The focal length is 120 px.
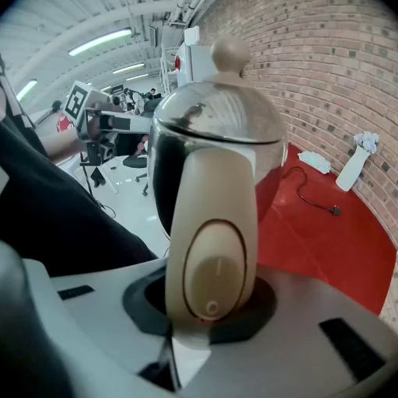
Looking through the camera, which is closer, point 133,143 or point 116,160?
point 133,143

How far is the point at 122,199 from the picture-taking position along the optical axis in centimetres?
146.7

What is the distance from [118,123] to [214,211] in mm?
209

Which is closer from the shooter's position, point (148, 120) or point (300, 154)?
point (148, 120)

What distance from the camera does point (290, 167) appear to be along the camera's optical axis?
0.507 meters

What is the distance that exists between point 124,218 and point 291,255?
1534mm

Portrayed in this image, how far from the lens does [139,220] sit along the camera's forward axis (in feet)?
4.065

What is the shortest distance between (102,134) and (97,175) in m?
2.182

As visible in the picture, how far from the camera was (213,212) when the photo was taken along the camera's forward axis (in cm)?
6.4

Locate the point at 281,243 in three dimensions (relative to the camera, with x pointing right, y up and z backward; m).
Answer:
(0.233, -0.129, -0.282)

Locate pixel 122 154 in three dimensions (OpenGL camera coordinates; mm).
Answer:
(-166, 96, -218)

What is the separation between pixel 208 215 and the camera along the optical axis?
64 millimetres

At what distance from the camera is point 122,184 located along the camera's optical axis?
168.8 centimetres

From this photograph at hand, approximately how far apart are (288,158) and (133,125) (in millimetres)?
772

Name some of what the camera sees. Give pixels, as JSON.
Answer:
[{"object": "handle", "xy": [212, 234]}]

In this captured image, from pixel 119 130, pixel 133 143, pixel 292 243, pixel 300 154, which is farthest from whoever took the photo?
pixel 300 154

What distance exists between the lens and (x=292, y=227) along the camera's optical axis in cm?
30.7

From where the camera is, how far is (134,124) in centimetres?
15.6
